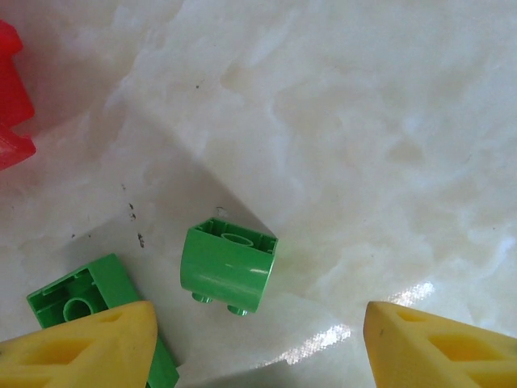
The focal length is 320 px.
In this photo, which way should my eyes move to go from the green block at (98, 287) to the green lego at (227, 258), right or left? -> Right.
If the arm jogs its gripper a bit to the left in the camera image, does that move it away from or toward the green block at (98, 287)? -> Toward.
